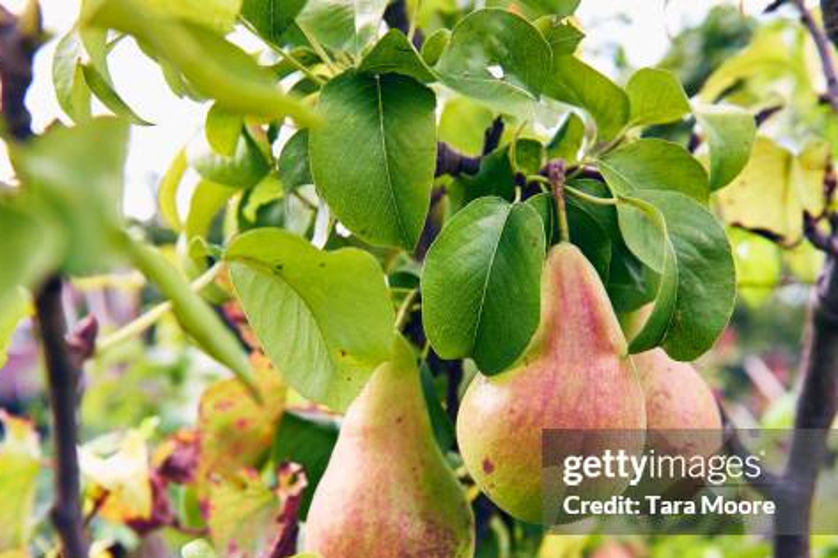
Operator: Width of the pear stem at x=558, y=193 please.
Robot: 0.4 centimetres.
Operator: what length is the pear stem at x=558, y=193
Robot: 3.1 centimetres.
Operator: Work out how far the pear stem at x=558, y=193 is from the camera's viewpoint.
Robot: 55.2 centimetres.
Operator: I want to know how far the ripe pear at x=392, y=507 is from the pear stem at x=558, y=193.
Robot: 13.3 centimetres.
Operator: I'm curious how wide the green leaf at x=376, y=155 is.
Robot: 4.4 centimetres.
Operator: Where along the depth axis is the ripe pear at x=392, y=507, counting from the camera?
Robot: 55.4 centimetres.
